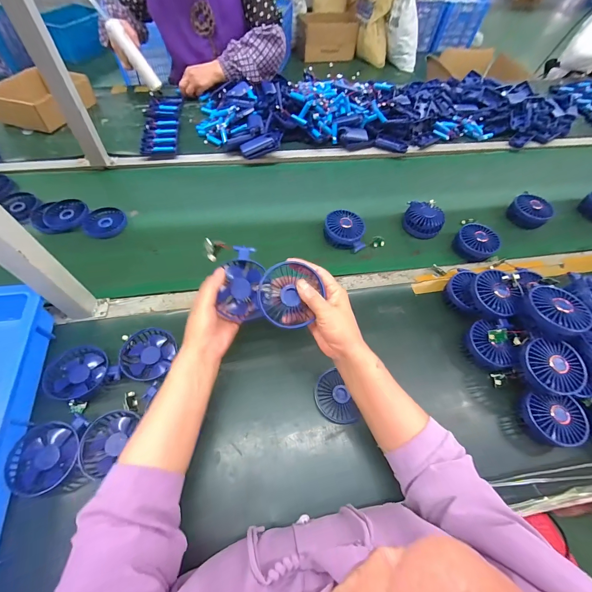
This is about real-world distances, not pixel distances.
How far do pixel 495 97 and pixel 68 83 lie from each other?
1.110 metres

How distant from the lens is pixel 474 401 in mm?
521

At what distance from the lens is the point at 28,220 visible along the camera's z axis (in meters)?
0.588

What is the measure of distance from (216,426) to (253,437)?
6.0 centimetres

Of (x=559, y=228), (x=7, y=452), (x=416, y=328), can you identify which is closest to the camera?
(x=7, y=452)

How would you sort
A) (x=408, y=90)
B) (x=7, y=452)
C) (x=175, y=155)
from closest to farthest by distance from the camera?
(x=7, y=452)
(x=175, y=155)
(x=408, y=90)

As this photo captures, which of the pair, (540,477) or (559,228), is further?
(559,228)

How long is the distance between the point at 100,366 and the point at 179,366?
0.660 feet

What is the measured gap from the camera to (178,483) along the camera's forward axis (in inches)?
13.42

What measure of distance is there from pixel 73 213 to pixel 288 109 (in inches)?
23.86

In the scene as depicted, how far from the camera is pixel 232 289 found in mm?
428

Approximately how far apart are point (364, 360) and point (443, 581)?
0.682ft

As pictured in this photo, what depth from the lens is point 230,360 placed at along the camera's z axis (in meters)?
0.471

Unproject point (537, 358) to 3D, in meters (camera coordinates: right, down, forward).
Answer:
(0.370, 0.097, 0.459)

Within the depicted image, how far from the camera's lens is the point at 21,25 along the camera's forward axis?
1.630 ft

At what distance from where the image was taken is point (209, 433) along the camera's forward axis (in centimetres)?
43.6

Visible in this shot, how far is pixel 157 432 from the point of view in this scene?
33.6 cm

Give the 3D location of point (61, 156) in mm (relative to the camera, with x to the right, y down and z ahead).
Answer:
(-593, -351, 733)

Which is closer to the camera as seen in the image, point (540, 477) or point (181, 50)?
point (540, 477)

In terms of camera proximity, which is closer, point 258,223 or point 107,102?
point 258,223

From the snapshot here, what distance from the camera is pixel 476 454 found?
46.5cm

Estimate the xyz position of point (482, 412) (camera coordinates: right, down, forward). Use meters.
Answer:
(0.321, 0.201, 0.509)

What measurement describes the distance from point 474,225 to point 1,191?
105.2cm
